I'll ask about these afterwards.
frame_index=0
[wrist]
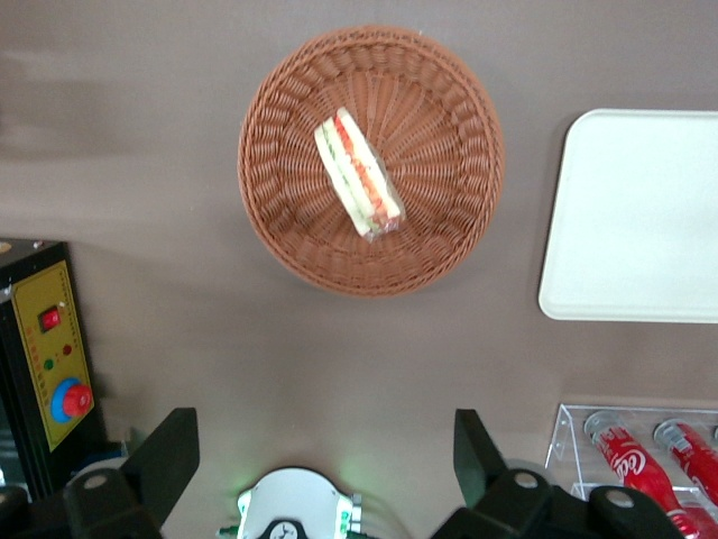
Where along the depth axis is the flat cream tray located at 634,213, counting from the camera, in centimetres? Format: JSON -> {"answer_cm": 54.0}
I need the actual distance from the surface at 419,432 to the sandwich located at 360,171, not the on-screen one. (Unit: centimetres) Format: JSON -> {"answer_cm": 42.7}
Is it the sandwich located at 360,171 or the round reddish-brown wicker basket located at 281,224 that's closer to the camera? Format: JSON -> {"answer": "sandwich"}
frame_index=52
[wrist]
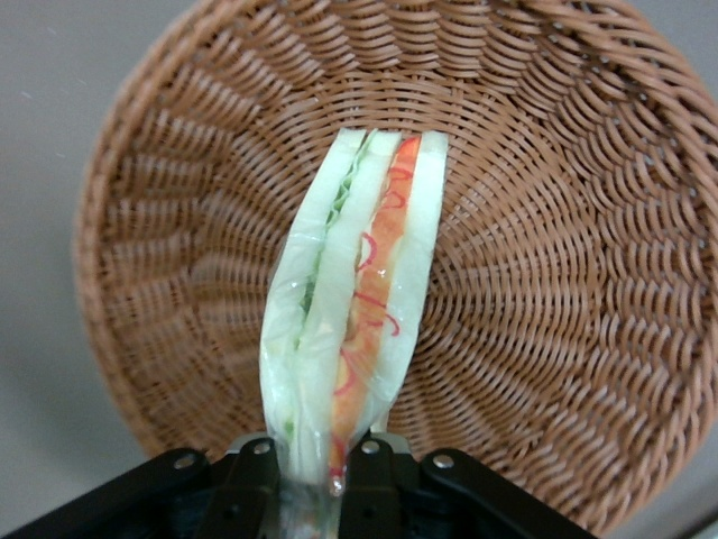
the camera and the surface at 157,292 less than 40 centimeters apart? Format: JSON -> {"answer": true}
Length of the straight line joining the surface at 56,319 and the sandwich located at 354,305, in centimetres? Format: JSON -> {"answer_cm": 23.8}
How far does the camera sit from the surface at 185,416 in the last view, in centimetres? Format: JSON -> {"answer_cm": 23.8}
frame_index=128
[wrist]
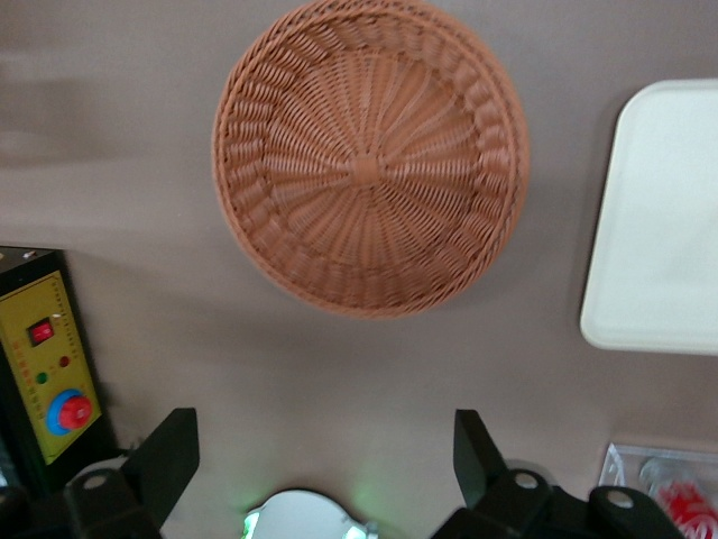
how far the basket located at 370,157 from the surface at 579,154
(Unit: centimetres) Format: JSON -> {"answer_cm": 20.0}
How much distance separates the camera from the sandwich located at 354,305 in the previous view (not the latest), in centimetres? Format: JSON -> {"answer_cm": 14.1}
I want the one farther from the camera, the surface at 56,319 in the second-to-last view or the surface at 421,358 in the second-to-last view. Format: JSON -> {"answer": "surface at 56,319 in the second-to-last view"}
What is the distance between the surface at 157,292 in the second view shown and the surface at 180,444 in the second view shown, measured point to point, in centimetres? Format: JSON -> {"answer_cm": 8.2}
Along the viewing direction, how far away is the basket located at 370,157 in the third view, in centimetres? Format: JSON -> {"answer_cm": 43.3}
